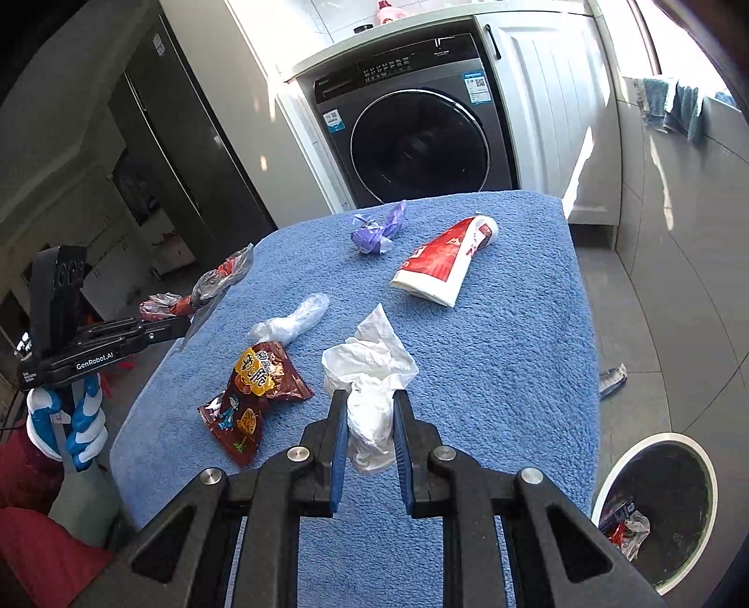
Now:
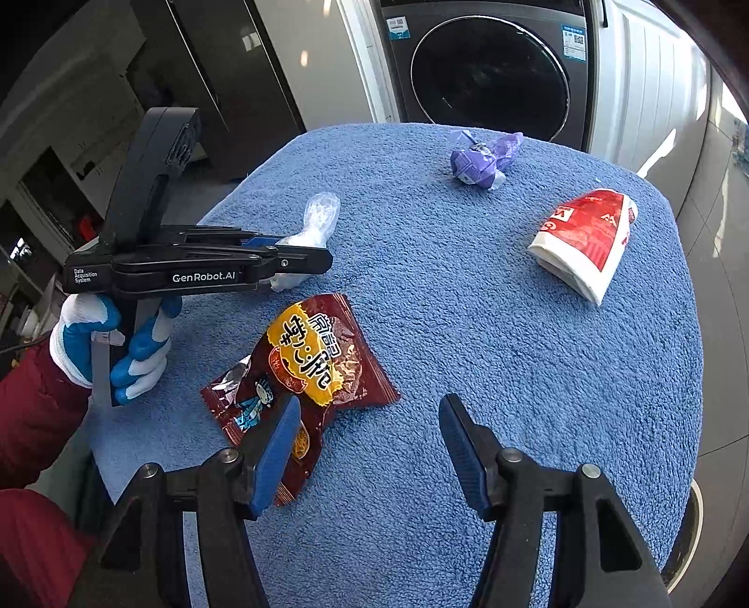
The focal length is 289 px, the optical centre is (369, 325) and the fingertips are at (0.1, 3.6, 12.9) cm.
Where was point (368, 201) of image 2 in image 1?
[303, 283]
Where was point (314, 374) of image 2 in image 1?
[256, 380]
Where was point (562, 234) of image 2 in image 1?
[412, 267]
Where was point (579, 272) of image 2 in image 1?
[425, 289]
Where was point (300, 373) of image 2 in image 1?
[249, 382]
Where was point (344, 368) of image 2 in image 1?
[275, 378]
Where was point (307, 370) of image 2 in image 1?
[252, 379]
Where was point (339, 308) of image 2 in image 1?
[274, 347]
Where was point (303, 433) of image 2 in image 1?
[251, 415]
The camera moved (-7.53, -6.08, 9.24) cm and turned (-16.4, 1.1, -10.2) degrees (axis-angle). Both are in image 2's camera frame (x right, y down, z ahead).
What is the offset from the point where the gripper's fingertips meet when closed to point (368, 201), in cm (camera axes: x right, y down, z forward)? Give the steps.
Same point in image 1: (303, 283)
Lens distortion: small
With the camera's turn undone = (303, 283) rotated by (16.4, -1.1, 10.2) degrees = (308, 179)
Shift in x = 308 - 368 = -60 px
Pixels from centre = 308 - 369 = -61 px
Depth = (focal length * move right - pixels from centre * move ahead) / shift = (289 * (-7.53) - (-61) * 9.24) / (-60) = (-2176.17 - (-563.64)) / (-60) = -1612.53 / (-60) = 26.9 cm
Right of the camera ≈ -0.1 cm
Down from the camera ≈ -12.5 cm
From the fingertips = (right, down, depth) - fingertips = (-0.1, -12.5, 26.9) - (0.1, 3.6, 12.9) = (-0.2, -16.1, 14.0) cm
Would closing now pinch that exact spot? no
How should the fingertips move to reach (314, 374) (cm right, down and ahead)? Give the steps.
Same point in image 1: (256, 380)
Lens distortion: small
With the camera's turn undone = (256, 380) rotated by (16.4, -1.1, 10.2) degrees = (249, 276)
Shift in y = 276 - 374 = -98 px
Pixels from centre = 276 - 325 = -49 px
Depth = (focal length * move down - pixels from centre * move ahead) / shift = (289 * (-6.08) - (-49) * 9.24) / (-98) = (-1757.12 - (-452.76)) / (-98) = -1304.36 / (-98) = 13.3 cm
Right of the camera = (x - centre x) * depth / focal length = (314 - 369) * 13.3 / 289 = -2.5 cm
Down from the camera = (y - centre y) * depth / focal length = (374 - 325) * 13.3 / 289 = 2.3 cm
From the fingertips = (right, down, depth) - fingertips = (-2.5, 2.3, 13.3) - (0.1, 3.6, 12.9) = (-2.6, -1.3, 0.4) cm
Would closing now pinch that exact spot? maybe
